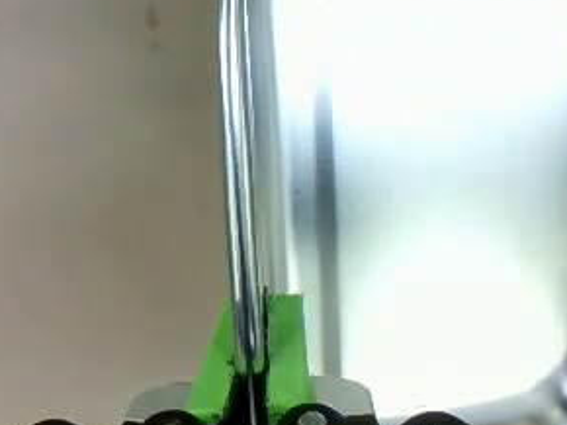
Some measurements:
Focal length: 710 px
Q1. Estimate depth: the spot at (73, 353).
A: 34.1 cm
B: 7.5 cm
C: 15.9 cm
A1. A: 34.1 cm

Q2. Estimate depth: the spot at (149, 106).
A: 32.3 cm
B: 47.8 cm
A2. A: 32.3 cm

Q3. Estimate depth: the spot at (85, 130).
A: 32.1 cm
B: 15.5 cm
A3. A: 32.1 cm

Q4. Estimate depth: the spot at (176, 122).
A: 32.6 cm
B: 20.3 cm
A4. A: 32.6 cm

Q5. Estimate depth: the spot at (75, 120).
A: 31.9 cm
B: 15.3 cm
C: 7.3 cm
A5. A: 31.9 cm

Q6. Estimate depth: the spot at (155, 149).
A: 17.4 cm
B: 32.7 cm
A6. B: 32.7 cm

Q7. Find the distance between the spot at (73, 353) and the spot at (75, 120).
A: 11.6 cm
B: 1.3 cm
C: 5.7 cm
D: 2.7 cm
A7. A: 11.6 cm

